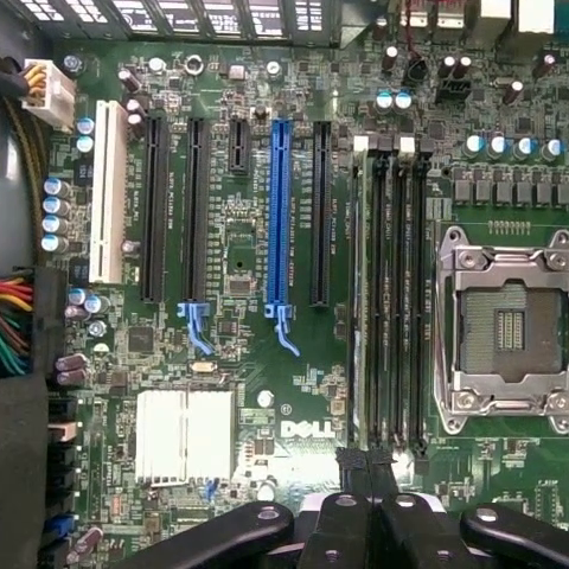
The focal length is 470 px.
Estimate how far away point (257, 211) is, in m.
0.235
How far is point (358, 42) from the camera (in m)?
0.240
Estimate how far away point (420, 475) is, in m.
0.232
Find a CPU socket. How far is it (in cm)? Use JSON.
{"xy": [513, 356], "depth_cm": 23.4}
